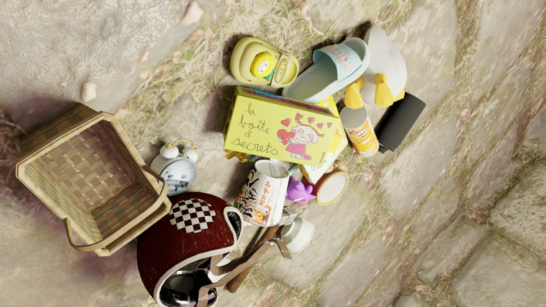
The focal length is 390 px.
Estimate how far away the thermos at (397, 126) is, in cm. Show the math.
Opposite edges: (415, 96), (378, 151)
True size parallel to the image plane: about 21.1 cm
Size in pixels = sqrt((415 - 378)^2 + (151 - 96)^2) = 66 px
Distance = focal length * true size / size in pixels = 390 * 21.1 / 66 = 124.7 cm
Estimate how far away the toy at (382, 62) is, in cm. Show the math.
Opposite edges: (380, 27), (351, 108)
True size parallel to the image plane: about 22.4 cm
Size in pixels = sqrt((380 - 351)^2 + (108 - 27)^2) = 86 px
Distance = focal length * true size / size in pixels = 390 * 22.4 / 86 = 101.6 cm
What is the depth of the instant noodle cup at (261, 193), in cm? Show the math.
Opposite edges: (268, 160), (255, 225)
True size parallel to the image plane: about 15.8 cm
Size in pixels = sqrt((268 - 255)^2 + (225 - 160)^2) = 66 px
Distance = focal length * true size / size in pixels = 390 * 15.8 / 66 = 93.4 cm
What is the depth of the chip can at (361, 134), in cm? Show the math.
Opposite edges: (346, 106), (366, 157)
True size parallel to the image plane: about 15.5 cm
Size in pixels = sqrt((366 - 346)^2 + (157 - 106)^2) = 55 px
Distance = focal length * true size / size in pixels = 390 * 15.5 / 55 = 109.9 cm
